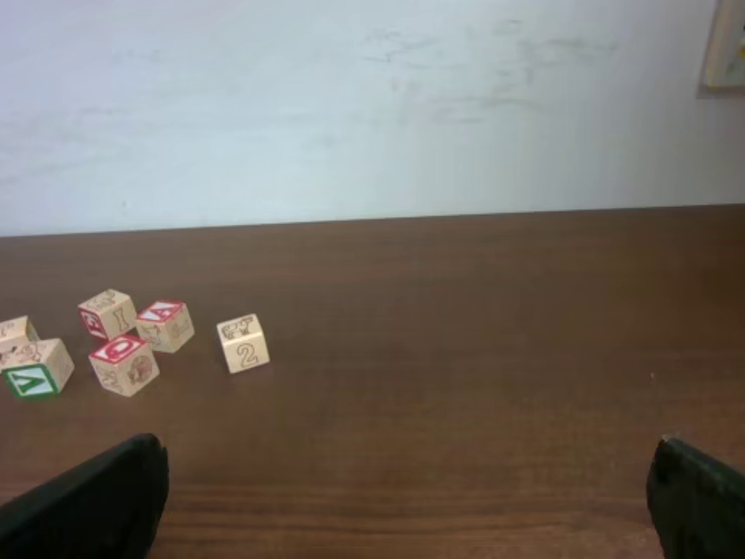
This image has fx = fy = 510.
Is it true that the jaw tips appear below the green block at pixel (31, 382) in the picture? Yes.
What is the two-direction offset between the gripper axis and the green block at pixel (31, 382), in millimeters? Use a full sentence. It's 273 mm to the left and 149 mm down in the gripper's frame.
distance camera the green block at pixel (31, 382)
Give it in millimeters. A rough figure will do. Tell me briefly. Somewhere near 362 mm.
